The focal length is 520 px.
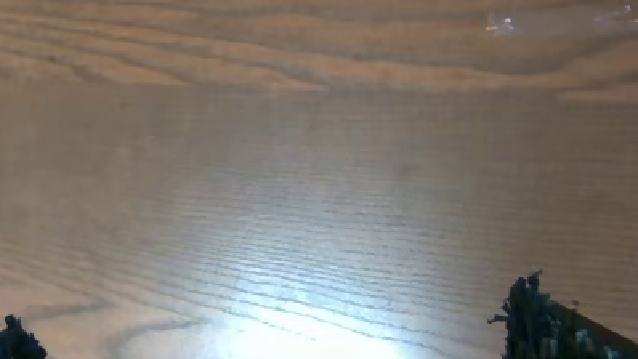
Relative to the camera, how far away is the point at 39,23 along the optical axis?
40.1 cm

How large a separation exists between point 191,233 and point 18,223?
0.17 metres

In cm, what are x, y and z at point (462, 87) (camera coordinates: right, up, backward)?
(8.9, 5.8, -34.0)

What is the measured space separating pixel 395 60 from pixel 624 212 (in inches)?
6.39

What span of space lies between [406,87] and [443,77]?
0.076ft

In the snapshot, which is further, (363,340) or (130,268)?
(130,268)

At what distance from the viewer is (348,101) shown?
356 millimetres

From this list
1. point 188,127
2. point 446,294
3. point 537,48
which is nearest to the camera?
point 537,48

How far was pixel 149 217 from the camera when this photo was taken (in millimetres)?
398

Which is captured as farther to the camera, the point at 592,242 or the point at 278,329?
the point at 278,329

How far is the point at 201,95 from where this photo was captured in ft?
1.24

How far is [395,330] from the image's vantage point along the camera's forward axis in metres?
0.37

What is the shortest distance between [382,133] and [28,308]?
1.120 feet

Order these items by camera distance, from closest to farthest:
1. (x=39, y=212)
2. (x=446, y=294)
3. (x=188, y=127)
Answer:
(x=446, y=294)
(x=188, y=127)
(x=39, y=212)

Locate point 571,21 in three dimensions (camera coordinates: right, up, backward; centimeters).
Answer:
(14.7, 9.3, -32.4)

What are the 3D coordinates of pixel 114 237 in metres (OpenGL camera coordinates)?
(-0.166, -0.048, -0.407)

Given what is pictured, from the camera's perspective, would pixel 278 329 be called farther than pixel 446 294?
Yes

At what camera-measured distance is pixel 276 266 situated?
1.246 feet

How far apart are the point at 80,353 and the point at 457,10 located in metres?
0.40

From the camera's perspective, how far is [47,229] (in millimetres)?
420

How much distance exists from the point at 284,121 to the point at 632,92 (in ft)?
0.69

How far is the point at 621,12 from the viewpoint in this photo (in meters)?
0.32

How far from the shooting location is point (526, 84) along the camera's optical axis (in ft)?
1.09
